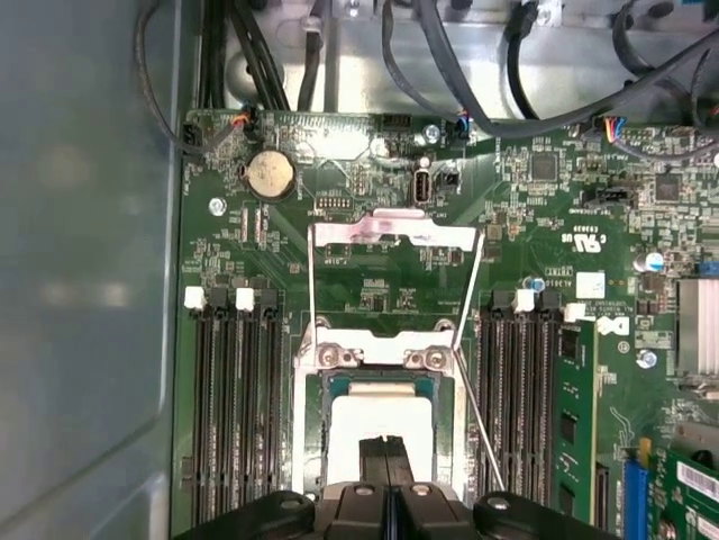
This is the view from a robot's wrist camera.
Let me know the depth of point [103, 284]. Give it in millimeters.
Roughly 140mm.
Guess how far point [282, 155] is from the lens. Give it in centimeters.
Point [282, 155] sits about 19.3cm away.
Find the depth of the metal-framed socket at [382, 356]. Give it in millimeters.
The depth is 191mm.
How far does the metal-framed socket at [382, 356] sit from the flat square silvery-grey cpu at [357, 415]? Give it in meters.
Around 0.027m, point to point.
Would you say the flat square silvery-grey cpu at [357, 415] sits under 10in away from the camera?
Yes
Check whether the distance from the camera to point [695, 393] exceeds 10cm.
Yes
